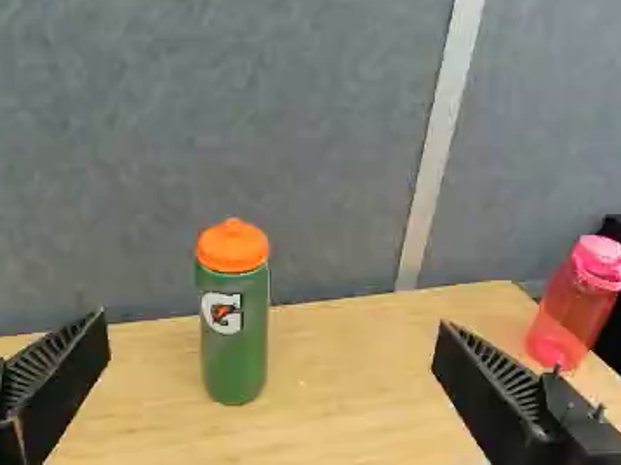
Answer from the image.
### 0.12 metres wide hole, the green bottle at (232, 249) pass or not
Yes.

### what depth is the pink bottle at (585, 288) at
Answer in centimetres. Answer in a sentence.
The pink bottle at (585, 288) has a depth from the camera of 46.6 centimetres.

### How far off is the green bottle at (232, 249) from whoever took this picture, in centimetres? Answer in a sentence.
In this image, the depth of the green bottle at (232, 249) is roughly 38.5 centimetres.

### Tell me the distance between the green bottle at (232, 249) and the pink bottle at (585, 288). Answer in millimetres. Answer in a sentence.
The segment joining the green bottle at (232, 249) and the pink bottle at (585, 288) has a length of 406 millimetres.

